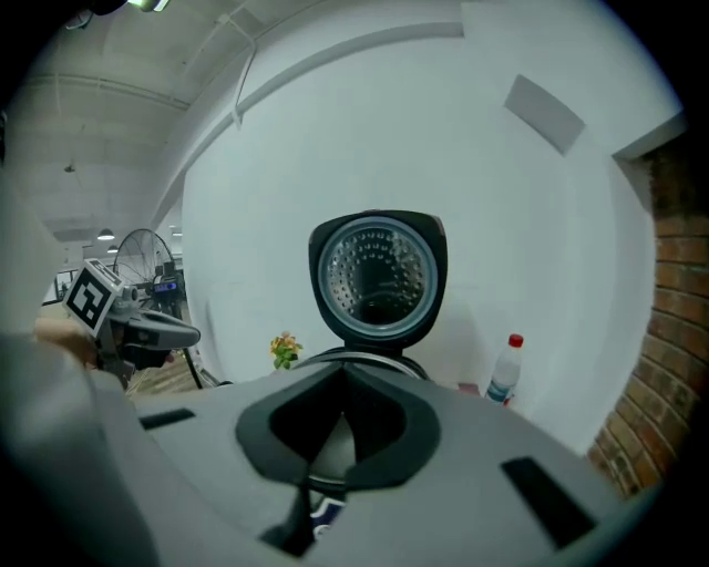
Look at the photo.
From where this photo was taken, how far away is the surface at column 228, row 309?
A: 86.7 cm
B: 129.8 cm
A
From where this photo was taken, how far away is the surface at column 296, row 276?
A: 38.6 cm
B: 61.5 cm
B
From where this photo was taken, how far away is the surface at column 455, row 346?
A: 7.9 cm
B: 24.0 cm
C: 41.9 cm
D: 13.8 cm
C
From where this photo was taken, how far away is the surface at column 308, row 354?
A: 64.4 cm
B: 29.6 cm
A
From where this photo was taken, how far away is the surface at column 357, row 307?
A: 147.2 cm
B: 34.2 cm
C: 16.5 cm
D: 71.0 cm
B
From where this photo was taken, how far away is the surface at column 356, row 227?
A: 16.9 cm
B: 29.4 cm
B
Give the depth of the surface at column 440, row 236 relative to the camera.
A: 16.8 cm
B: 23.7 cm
B
